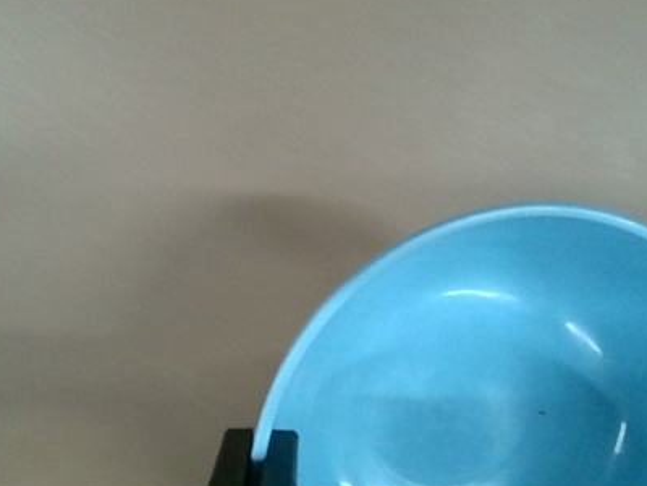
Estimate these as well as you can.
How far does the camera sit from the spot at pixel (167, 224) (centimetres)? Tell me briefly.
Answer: The spot at pixel (167, 224) appears at a camera distance of 24.0 cm.
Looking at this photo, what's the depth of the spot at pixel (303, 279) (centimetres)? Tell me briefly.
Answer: The spot at pixel (303, 279) lies at roughly 24.9 cm from the camera.
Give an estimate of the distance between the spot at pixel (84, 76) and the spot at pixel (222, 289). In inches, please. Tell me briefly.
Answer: Going straight from the spot at pixel (84, 76) to the spot at pixel (222, 289) covers 3.7 in.
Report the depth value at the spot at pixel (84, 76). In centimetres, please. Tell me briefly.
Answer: The spot at pixel (84, 76) sits 22.8 cm from the camera.
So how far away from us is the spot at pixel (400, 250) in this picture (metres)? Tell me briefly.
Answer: The spot at pixel (400, 250) lies at roughly 0.143 m from the camera.
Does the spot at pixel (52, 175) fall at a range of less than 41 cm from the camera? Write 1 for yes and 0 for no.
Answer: 1
